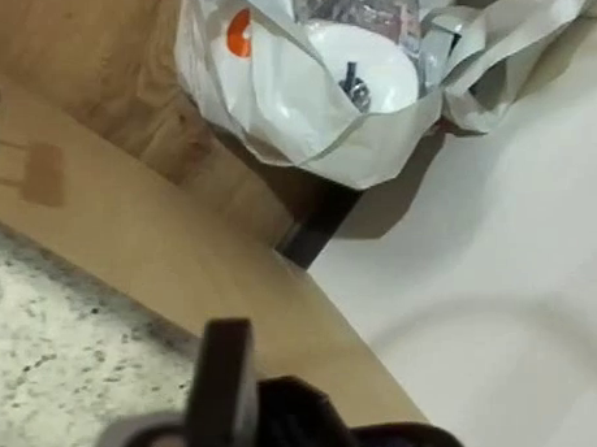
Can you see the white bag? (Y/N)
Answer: Y.
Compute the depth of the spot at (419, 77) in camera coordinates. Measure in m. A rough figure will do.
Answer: In this image, the depth of the spot at (419, 77) is roughly 0.93 m.
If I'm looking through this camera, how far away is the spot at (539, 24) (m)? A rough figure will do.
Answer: The spot at (539, 24) sits 0.82 m from the camera.
